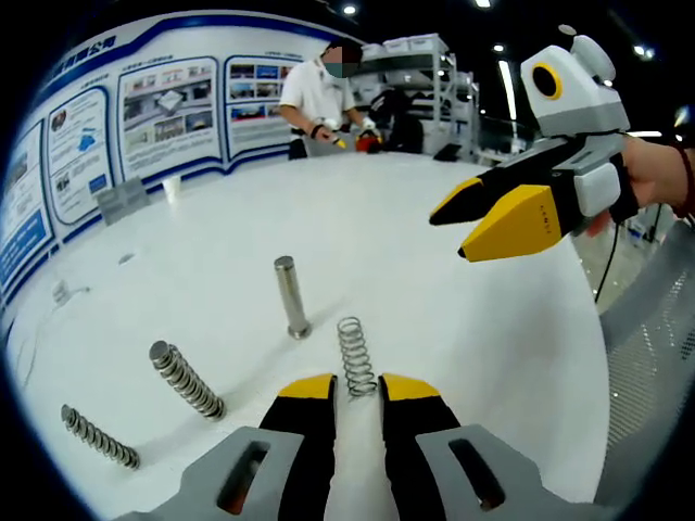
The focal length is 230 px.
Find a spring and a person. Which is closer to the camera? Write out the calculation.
Spring: pixel (355, 352), depth ≈ 13.8 cm
Person: pixel (316, 103), depth ≈ 110.8 cm
Comparison: 13.8 < 110.8
Closer: spring
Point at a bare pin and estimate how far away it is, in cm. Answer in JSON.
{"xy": [290, 296], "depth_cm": 13.2}
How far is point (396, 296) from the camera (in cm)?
18.6
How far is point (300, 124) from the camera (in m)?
1.072
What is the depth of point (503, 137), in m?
3.028
